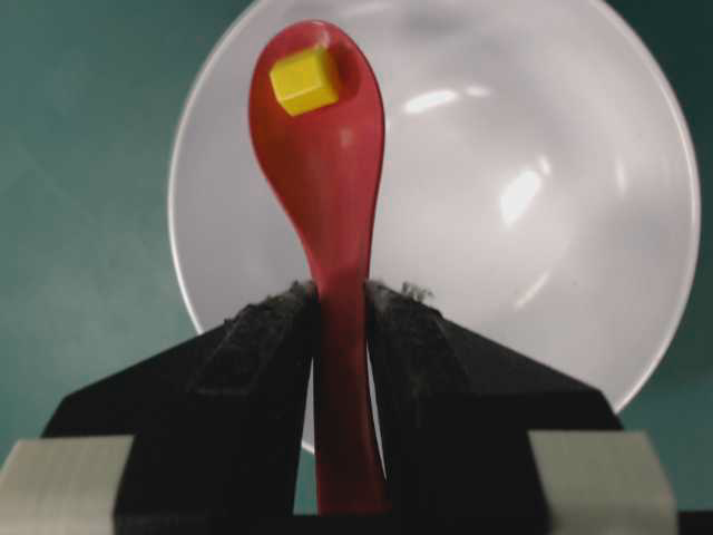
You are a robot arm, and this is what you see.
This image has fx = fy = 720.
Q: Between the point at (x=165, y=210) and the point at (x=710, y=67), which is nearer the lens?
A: point at (x=710, y=67)
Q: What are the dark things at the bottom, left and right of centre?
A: They are the black fingers of the gripper.
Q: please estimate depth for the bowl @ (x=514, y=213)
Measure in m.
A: 0.242
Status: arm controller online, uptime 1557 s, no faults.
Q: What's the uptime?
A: The uptime is 1557 s.
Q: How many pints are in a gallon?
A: There are 8 pints in a gallon.
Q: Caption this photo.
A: A gripper holds a red spoon carrying a small yellow block above a white bowl.
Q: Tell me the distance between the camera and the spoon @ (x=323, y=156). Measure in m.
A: 0.173
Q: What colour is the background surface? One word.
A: Green
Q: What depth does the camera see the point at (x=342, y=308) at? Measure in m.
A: 0.162
